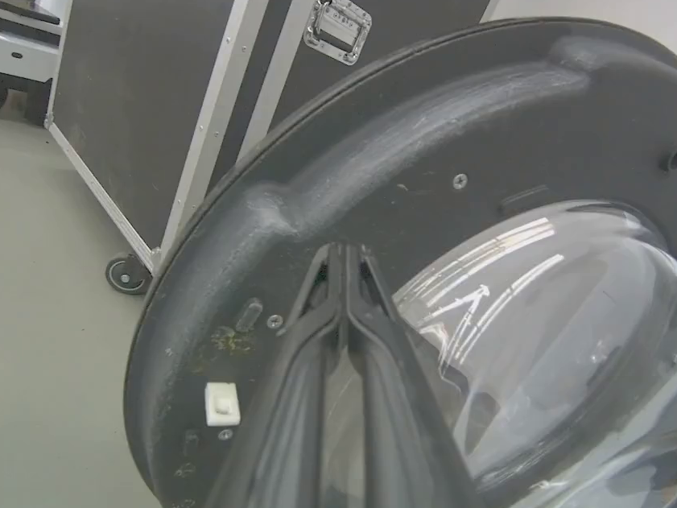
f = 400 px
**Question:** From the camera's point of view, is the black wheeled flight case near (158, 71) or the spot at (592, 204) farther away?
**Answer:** the black wheeled flight case near (158, 71)

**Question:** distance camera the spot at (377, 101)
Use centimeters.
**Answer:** roughly 14.3 centimeters

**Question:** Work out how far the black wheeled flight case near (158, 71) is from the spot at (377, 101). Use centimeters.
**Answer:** roughly 55.9 centimeters

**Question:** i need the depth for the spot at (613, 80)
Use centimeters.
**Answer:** roughly 15.3 centimeters

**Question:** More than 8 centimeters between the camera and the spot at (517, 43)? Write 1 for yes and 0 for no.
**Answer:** 1

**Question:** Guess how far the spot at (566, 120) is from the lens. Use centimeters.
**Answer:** roughly 15.3 centimeters

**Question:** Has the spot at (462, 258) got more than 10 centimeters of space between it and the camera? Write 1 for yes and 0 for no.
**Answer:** 1

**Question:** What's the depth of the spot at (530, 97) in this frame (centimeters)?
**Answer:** roughly 14.3 centimeters

